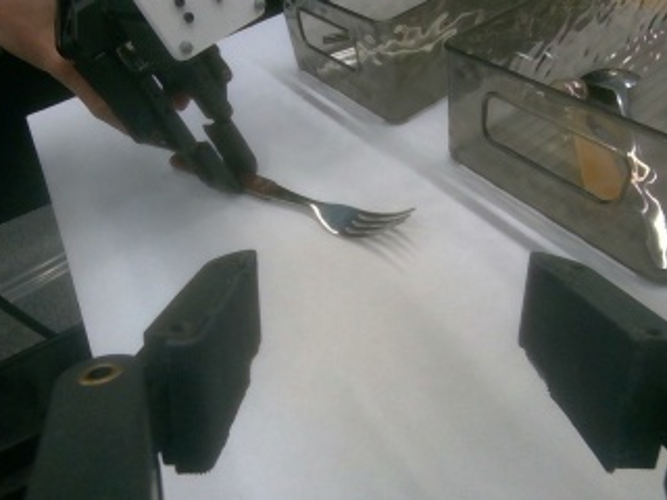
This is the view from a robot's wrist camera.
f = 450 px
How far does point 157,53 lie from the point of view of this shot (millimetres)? 238 mm
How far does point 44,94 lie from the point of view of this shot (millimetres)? 1210 mm
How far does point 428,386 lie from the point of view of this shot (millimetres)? 200 mm
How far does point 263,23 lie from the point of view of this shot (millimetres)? 504 mm
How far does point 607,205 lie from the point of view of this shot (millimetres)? 207 mm
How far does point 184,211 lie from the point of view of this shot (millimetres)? 314 mm
